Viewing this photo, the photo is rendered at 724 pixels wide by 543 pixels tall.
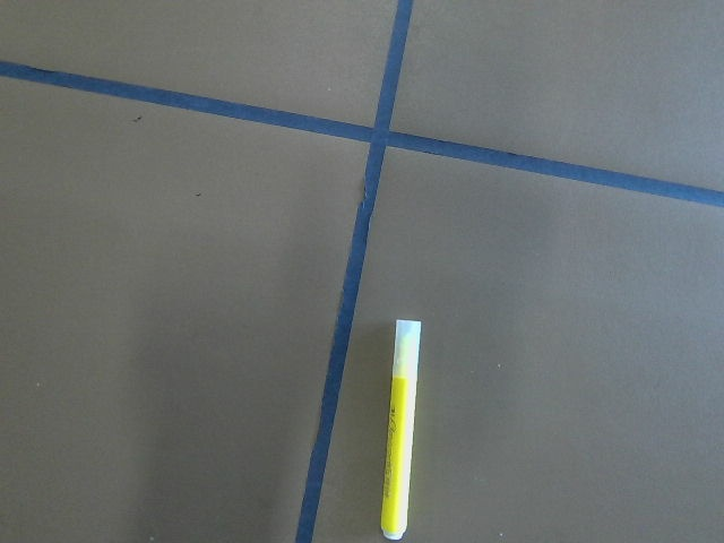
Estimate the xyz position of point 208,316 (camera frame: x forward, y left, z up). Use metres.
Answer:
(0.339, 0.100, -0.030)

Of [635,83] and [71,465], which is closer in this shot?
[71,465]

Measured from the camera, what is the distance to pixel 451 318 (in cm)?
34.1

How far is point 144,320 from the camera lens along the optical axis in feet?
1.110

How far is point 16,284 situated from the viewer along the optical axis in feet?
1.112

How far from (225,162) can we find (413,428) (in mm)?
212

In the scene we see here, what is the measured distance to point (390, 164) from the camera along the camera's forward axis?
348 mm

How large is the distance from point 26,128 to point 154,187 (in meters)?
0.095

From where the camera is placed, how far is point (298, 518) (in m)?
0.331

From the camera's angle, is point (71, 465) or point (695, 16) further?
point (695, 16)

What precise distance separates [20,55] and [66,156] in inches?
3.04

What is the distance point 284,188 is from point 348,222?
48mm

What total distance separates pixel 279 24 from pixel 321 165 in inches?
4.00

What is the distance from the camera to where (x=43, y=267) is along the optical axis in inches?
13.38

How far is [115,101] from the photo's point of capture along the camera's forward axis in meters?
0.349

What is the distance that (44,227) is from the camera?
342 mm

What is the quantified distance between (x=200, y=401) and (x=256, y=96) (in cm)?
20.3

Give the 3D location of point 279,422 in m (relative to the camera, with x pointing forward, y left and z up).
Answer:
(0.335, 0.053, -0.098)

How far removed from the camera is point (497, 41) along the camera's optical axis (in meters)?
0.355

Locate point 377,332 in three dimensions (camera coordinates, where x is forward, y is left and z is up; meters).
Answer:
(0.340, -0.009, -0.040)
